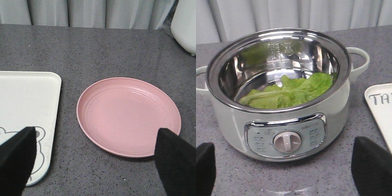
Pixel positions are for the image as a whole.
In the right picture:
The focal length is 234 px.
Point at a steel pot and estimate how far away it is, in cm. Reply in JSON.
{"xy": [230, 120], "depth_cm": 33.9}
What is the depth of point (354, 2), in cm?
68.2
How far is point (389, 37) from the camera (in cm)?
67.4
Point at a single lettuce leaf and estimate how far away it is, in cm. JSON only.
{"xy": [292, 89], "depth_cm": 42.4}
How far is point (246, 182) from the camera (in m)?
0.38
